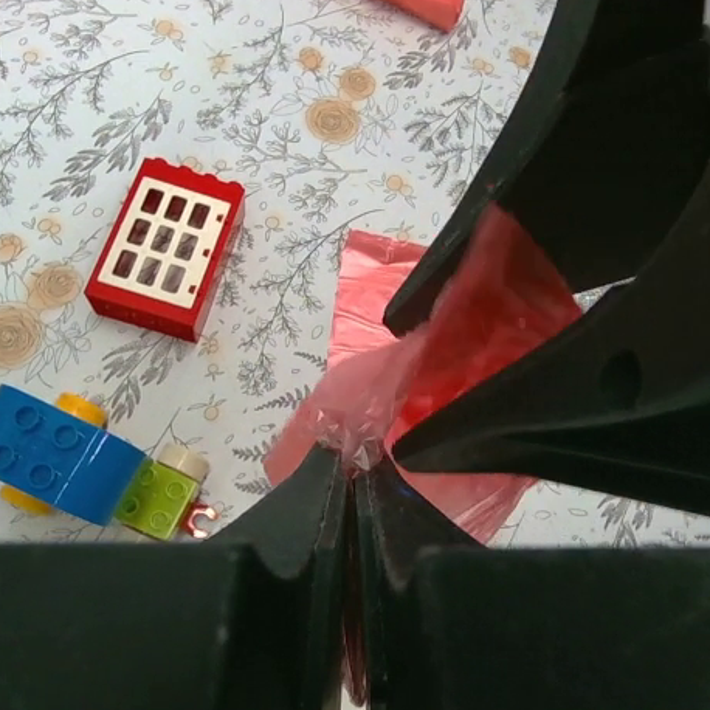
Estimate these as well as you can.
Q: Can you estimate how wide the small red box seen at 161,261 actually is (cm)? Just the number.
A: 6.5
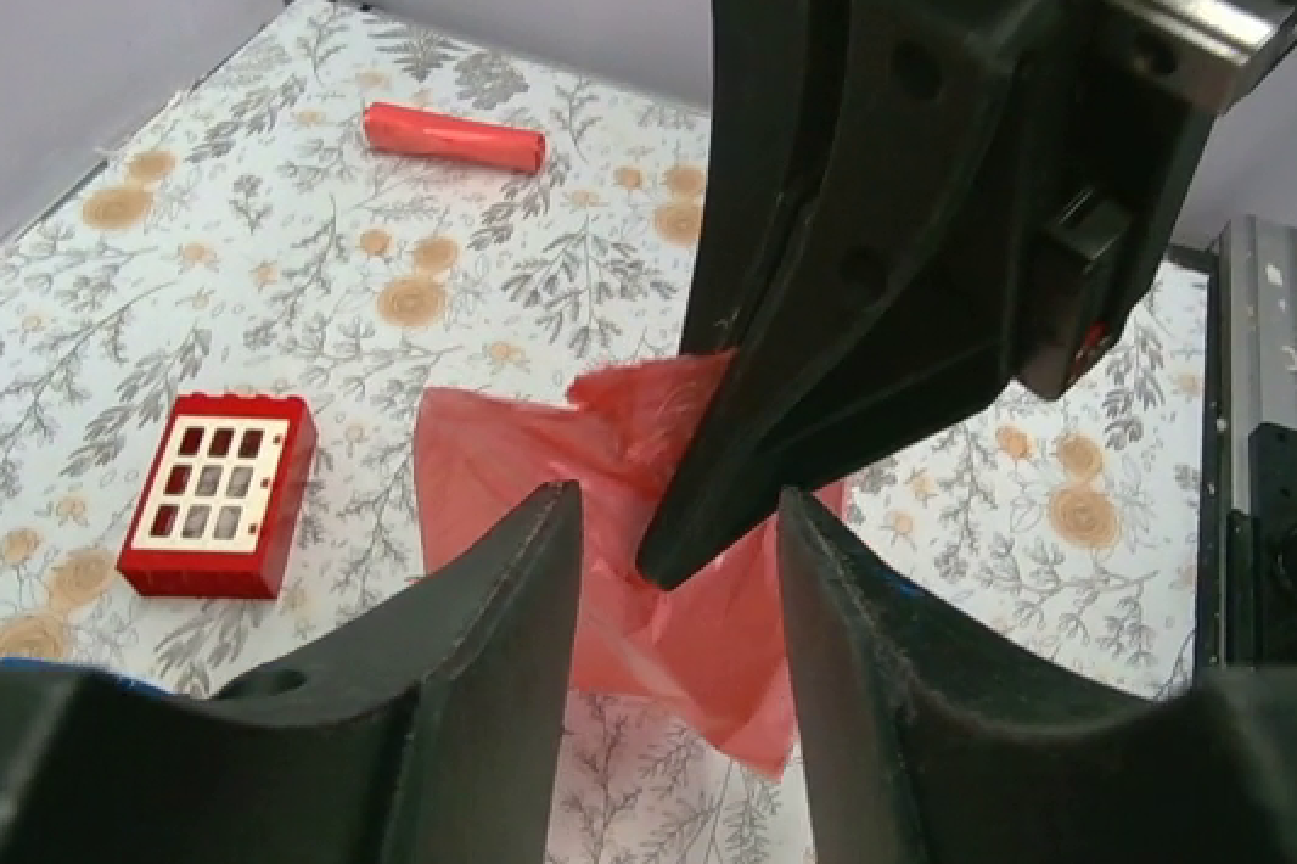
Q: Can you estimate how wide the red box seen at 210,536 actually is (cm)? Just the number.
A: 6.9
